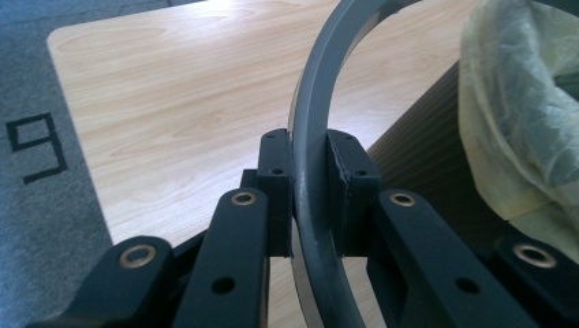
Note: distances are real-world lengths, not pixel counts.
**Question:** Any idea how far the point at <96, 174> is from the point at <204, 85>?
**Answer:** 17.7 centimeters

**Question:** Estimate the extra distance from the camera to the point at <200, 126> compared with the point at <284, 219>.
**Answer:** 31.0 centimeters

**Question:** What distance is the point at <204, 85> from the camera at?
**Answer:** 41.6 centimeters

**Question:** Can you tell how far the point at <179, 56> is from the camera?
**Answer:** 42.3 centimeters

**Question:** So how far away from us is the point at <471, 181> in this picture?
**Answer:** 22.0 centimeters

